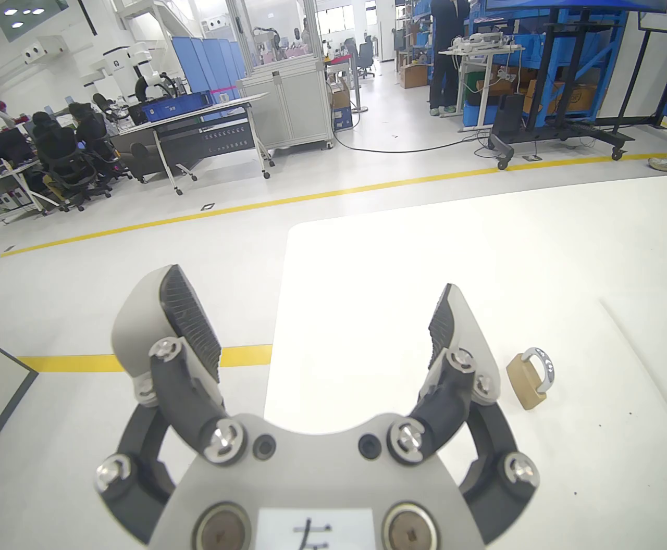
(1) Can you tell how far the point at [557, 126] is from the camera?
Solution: Close to 2.01 m.
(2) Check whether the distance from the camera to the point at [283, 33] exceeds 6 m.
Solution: No.
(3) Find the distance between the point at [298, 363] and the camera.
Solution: Roughly 0.31 m from the viewpoint.
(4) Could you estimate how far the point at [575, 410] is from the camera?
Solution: Maybe 0.22 m.
